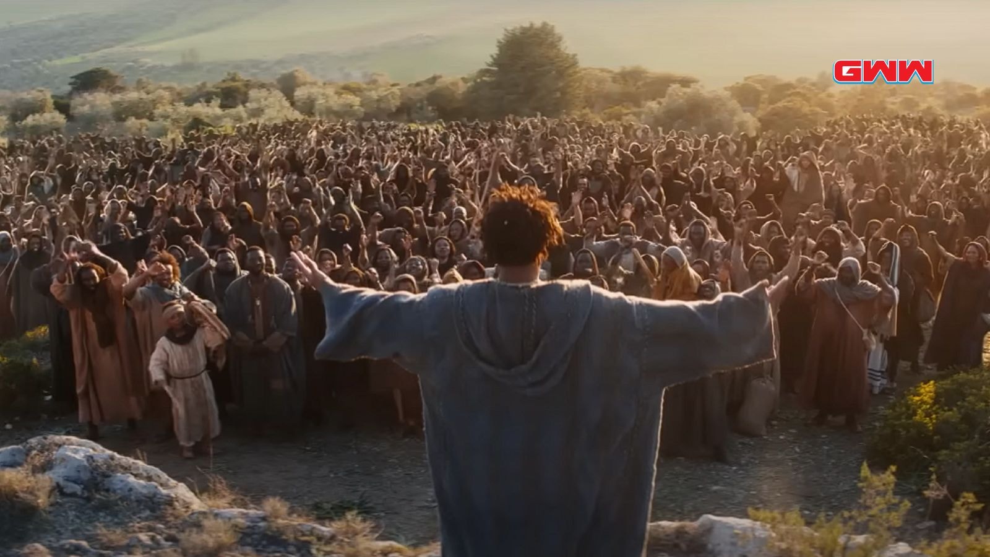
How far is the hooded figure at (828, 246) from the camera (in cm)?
1019.5
